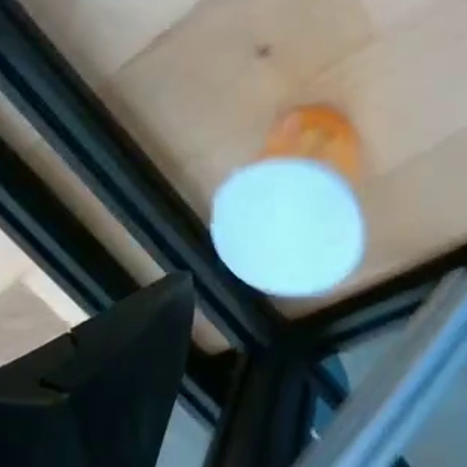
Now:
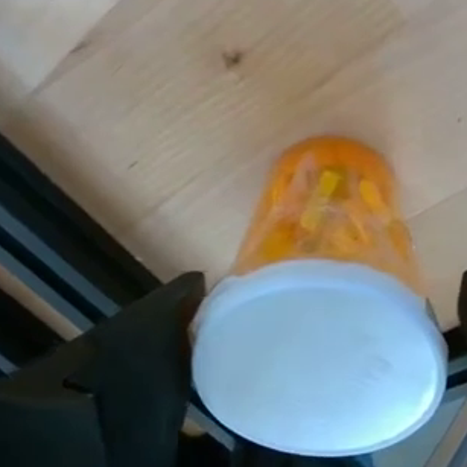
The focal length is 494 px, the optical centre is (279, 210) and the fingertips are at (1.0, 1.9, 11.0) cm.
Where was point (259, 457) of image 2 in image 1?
[259, 359]
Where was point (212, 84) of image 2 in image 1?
[248, 68]
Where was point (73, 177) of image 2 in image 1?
[144, 129]
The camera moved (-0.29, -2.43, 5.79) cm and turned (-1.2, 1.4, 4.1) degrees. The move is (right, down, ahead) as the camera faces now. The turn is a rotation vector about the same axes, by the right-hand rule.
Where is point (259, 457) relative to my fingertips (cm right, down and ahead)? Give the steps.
Match in image 1: (259, 359)
Lens distortion: small
Corrected for the turn = (259, 359) rotated by (1.2, -1.4, -4.1) degrees = (257, 349)
Parallax in y = 349 − 457 = -108 px
Pixels from centre = 349 − 210 = 139 px
Depth = (focal length × move down − pixels from centre × move ahead) ÷ parallax = (494 × (-2.43) − 139 × 5.79) ÷ (-108) = (-1200.42 − 804.81) ÷ (-108) = -2005.23 ÷ (-108) = 18.6 cm
Right of the camera = (x − centre x) × depth ÷ focal length = (259 − 279) × 18.6 ÷ 494 = -0.8 cm
Down from the camera = (y − centre y) × depth ÷ focal length = (457 − 210) × 18.6 ÷ 494 = 9.3 cm
From the fingertips = (right, down, depth) − fingertips = (-0.8, 9.3, 18.6) − (1.0, 1.9, 11.0) = (-1.8, 7.4, 7.6) cm
Between the fingers? no
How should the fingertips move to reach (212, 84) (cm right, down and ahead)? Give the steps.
Match in image 1: (248, 68)
Lens distortion: small
Corrected for the turn = (248, 68) rotated by (1.2, -1.4, -4.1) degrees = (225, 59)
Parallax in y = 59 − 84 = -25 px
Pixels from centre = 59 − 210 = -151 px
Depth = (focal length × move down − pixels from centre × move ahead) ÷ parallax = (494 × (-2.43) − (-151) × 5.79) ÷ (-25) = (-1200.42 − (-874.29)) ÷ (-25) = -326.13 ÷ (-25) = 13.0 cm
Right of the camera = (x − centre x) × depth ÷ focal length = (212 − 279) × 13.0 ÷ 494 = -1.8 cm
Down from the camera = (y − centre y) × depth ÷ focal length = (84 − 210) × 13.0 ÷ 494 = -3.3 cm
From the fingertips = (right, down, depth) − fingertips = (-1.8, -3.3, 13.0) − (1.0, 1.9, 11.0) = (-2.8, -5.2, 2.0) cm
Between the fingers? no
